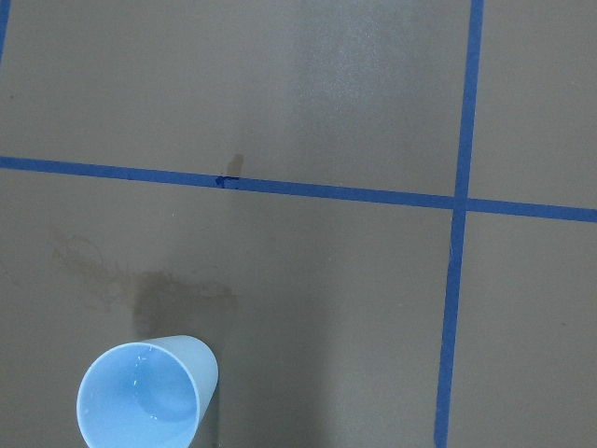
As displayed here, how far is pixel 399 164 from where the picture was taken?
33.6 cm

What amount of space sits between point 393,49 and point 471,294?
0.200 metres

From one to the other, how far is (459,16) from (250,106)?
0.591 ft

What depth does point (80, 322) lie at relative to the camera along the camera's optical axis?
0.348 m

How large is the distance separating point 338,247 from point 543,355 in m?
0.172

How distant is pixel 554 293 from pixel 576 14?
0.217 m

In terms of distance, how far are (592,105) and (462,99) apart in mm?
98

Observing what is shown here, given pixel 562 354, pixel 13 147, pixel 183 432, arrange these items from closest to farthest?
1. pixel 183 432
2. pixel 562 354
3. pixel 13 147

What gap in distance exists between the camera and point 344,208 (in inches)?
13.29

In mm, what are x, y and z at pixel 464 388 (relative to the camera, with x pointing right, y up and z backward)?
(124, -125, -323)

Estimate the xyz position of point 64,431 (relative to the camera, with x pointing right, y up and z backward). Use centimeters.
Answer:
(-18.8, -16.8, -34.4)

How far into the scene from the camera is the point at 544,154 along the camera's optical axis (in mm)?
328

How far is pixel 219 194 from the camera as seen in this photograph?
1.133 feet

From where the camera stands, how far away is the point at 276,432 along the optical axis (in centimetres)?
33.2

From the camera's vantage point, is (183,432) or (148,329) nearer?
(183,432)

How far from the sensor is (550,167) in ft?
1.074

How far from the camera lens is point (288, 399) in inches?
13.10

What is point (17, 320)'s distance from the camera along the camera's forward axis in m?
0.352

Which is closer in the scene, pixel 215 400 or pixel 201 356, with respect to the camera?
pixel 201 356

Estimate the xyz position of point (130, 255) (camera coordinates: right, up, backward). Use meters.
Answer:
(-0.136, -0.027, -0.348)

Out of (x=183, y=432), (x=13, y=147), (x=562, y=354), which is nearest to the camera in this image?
(x=183, y=432)

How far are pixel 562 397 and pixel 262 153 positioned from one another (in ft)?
0.958

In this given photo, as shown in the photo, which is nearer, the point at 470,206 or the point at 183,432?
the point at 183,432
